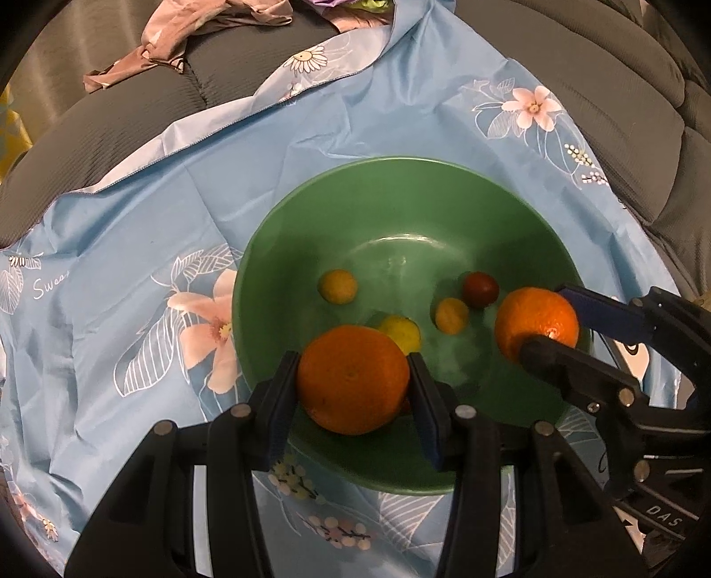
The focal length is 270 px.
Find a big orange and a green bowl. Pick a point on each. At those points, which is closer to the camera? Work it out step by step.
Big orange: at (353, 378), depth ≈ 9.0 cm
Green bowl: at (400, 187), depth ≈ 19.5 cm
Comparison: 9.0 < 19.5
Closer: big orange
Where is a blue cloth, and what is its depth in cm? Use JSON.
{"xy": [133, 249], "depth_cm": 24.3}
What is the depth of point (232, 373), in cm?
14.8
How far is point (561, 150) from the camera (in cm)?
31.0
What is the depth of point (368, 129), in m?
0.337
